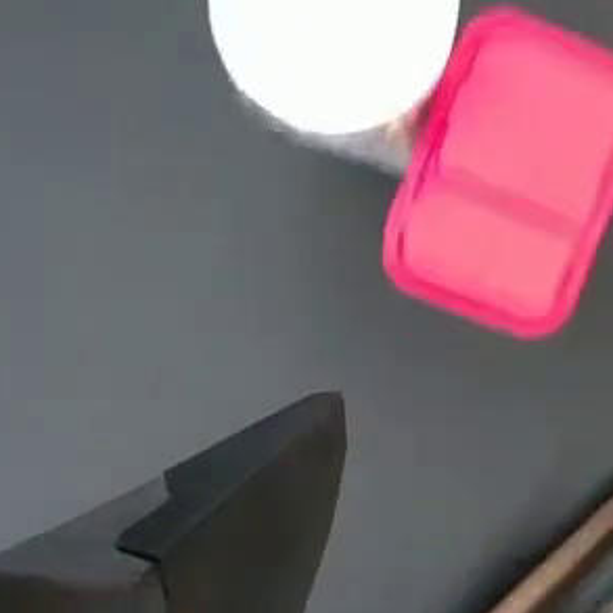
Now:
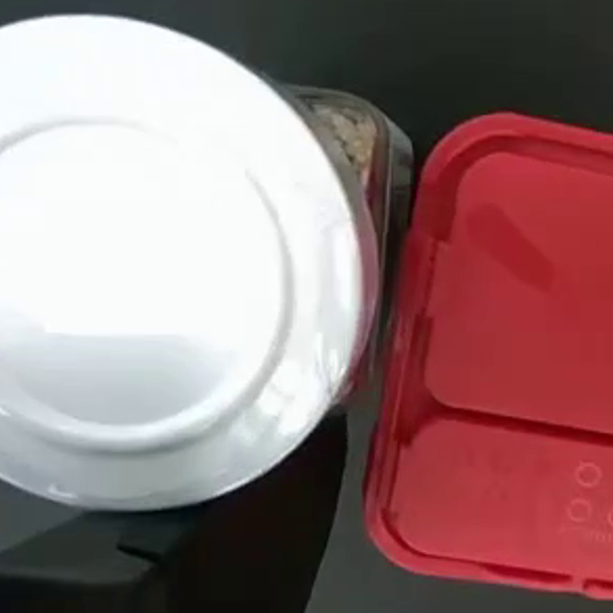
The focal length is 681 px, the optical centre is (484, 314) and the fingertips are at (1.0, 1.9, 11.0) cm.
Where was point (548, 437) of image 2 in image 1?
[499, 215]
